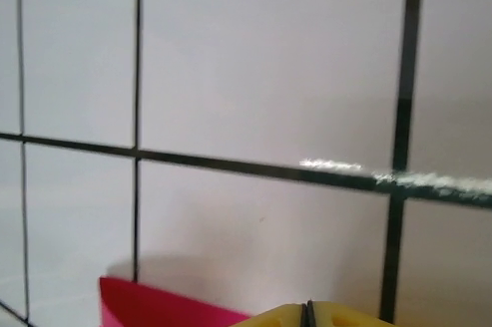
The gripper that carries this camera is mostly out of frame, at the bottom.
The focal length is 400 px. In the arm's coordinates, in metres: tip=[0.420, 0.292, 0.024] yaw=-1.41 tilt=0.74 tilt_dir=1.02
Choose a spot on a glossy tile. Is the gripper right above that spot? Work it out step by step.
Glossy tile: at (78, 190)
Going straight down, the gripper lands at: (328, 311)
Offset right in the picture ≈ -0.124 m
Offset up in the picture ≈ 0.030 m
Picture right, in the arm's axes = (cos(yaw), sin(yaw)) = (cos(-1.41), sin(-1.41)) = (0.160, -0.987)
Picture up, in the arm's axes = (-sin(yaw), cos(yaw)) = (0.987, 0.160)
Move = offset right × picture right + offset up × picture up = -0.124 × (0.160, -0.987) + 0.030 × (0.987, 0.160) = (0.010, 0.127) m
New position = tip + move = (0.420, 0.292) + (0.010, 0.127) = (0.430, 0.419) m
Length of the move = √(0.010² + 0.127²) = 0.127 m
Lined up (within 0.02 m)? 0.127 ≥ 0.02, so no
